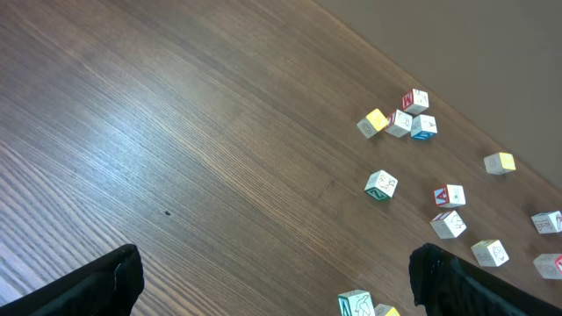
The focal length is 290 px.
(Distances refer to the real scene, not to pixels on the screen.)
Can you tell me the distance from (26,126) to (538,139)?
2.550 ft

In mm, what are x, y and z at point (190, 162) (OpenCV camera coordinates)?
(-118, 5, 369)

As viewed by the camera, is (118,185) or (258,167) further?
(258,167)

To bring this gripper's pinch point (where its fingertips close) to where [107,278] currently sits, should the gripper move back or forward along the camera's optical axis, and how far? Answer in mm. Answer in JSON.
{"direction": "back", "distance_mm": 18}

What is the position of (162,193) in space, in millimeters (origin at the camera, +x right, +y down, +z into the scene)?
(-145, 42, 346)

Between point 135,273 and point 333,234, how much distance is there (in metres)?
0.327

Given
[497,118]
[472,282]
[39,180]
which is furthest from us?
[497,118]

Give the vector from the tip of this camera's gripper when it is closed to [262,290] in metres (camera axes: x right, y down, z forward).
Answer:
(-0.021, 0.125, 0.245)

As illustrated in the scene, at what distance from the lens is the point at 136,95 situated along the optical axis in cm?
38.0

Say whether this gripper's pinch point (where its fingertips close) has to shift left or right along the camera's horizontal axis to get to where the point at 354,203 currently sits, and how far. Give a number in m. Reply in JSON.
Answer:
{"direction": "right", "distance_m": 0.107}

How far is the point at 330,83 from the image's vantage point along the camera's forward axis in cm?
48.0

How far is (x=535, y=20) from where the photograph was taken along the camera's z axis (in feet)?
1.265

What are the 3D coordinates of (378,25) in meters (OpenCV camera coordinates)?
(0.176, -0.242, 0.515)

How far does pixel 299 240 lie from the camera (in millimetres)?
373

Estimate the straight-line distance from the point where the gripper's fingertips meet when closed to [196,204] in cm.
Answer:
27.9

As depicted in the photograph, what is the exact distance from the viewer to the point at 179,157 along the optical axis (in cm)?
36.8

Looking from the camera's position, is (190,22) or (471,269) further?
(190,22)

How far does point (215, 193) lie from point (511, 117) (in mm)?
526

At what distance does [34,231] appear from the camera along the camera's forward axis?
29.9cm

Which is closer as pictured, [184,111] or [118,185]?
[118,185]

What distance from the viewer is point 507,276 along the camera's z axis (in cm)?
44.4

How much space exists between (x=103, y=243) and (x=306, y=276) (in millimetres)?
239

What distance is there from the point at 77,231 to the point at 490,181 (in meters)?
0.631

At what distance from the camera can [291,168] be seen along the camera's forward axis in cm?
40.6

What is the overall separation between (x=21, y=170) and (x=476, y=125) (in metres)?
0.710

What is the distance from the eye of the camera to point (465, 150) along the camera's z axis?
1.692 feet

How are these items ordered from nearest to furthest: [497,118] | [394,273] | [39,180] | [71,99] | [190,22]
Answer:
1. [39,180]
2. [71,99]
3. [394,273]
4. [190,22]
5. [497,118]
